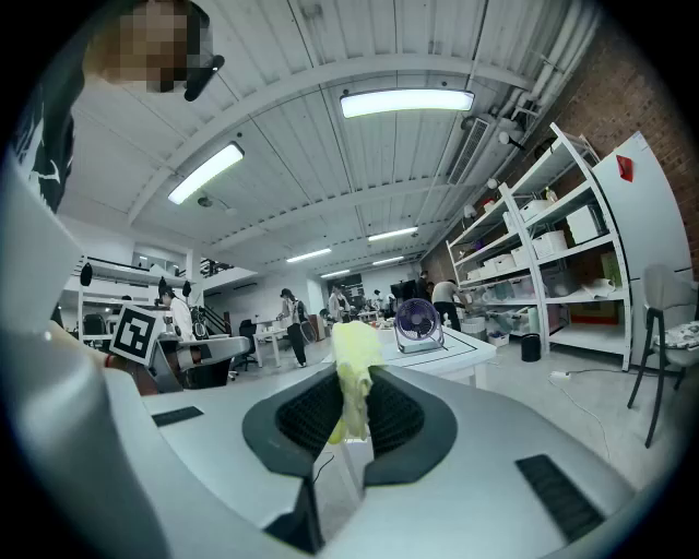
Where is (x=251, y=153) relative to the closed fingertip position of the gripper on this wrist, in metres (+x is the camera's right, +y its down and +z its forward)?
(-1.194, -1.615, 1.394)

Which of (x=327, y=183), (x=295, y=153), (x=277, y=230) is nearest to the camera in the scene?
(x=295, y=153)

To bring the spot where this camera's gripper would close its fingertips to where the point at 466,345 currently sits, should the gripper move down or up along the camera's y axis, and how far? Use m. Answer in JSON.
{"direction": "down", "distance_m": 0.161}

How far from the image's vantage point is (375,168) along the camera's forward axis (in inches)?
87.06

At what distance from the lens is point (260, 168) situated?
5.799 ft

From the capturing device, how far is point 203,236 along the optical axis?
2723mm

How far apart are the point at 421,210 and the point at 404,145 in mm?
1697

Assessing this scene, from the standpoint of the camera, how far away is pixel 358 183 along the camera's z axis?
2508 millimetres

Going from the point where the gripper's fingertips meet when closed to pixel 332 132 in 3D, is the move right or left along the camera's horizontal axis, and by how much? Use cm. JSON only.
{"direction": "left", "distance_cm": 21.3}

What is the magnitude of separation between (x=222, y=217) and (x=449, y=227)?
17.519 feet

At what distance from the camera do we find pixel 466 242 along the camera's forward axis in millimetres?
3147

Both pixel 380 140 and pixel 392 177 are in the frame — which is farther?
pixel 392 177

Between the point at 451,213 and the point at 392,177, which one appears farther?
the point at 451,213

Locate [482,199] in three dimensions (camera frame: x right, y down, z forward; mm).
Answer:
(2622, -1679, 2582)

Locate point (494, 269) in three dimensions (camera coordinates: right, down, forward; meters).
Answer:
(2.085, -0.201, 1.961)

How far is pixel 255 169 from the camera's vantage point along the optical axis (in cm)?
175.4

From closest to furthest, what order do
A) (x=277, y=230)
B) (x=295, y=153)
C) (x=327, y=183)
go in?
(x=295, y=153), (x=327, y=183), (x=277, y=230)

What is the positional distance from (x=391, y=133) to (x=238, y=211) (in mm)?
2679

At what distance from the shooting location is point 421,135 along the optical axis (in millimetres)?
1652

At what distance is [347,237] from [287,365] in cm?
351.4

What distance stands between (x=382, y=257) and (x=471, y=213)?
3245 mm

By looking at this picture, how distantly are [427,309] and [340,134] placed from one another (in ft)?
7.021

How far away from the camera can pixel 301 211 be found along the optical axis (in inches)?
112.17

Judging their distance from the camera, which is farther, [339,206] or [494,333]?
[339,206]

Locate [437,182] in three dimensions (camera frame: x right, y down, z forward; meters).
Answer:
(1.534, -1.787, 2.482)

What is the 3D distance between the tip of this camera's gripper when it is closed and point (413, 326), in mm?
524

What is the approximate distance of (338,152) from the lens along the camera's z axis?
5.977 feet
